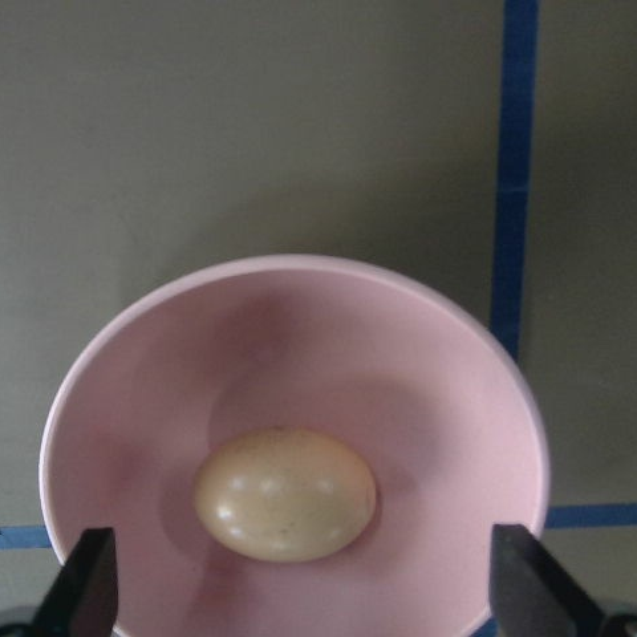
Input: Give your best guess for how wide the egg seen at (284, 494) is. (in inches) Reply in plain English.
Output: A grasp on the egg seen at (284, 494) requires a jaw opening of about 2.3 inches.
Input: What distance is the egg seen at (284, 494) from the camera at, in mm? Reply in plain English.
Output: The estimated depth of the egg seen at (284, 494) from the camera is 190 millimetres.
